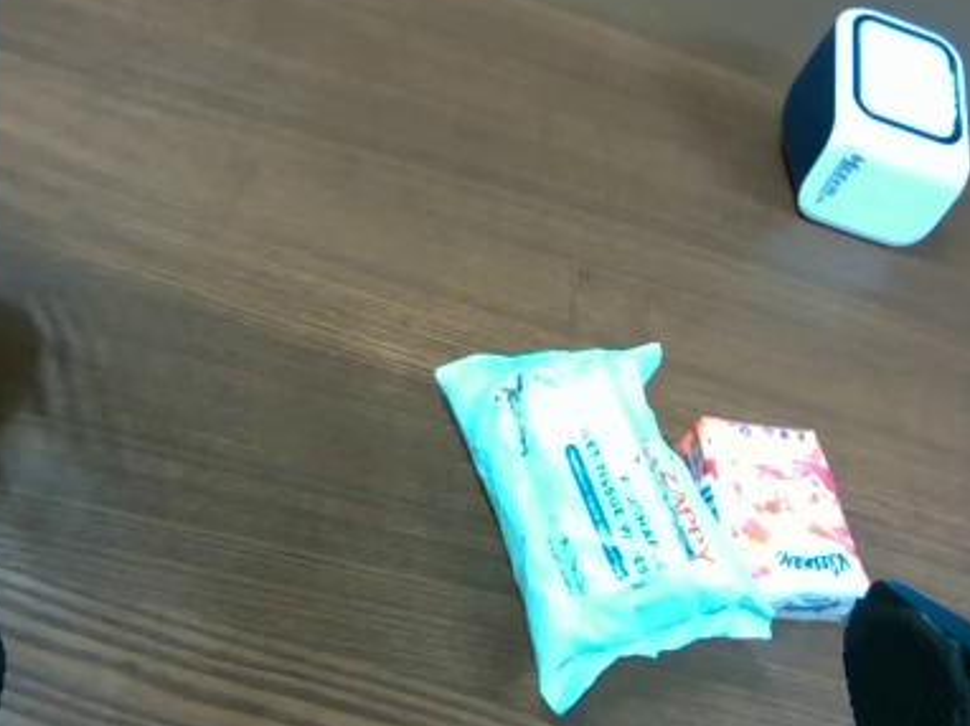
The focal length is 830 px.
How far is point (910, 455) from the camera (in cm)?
38.9
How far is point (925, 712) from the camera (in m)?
0.078
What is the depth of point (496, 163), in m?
0.449
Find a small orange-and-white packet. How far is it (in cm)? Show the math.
Pixel: (763, 473)
Opposite edges: (736, 421), (835, 619)
Size in pixels = √((835 − 736)² + (619 − 421)²) = 221 px
Real size ≈ 8.0 cm
Distance from the camera = focal length × real size / size in pixels = 830 × 8.0 / 221 = 30.0 cm
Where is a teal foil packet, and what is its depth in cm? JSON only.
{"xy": [633, 577], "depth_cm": 25.9}
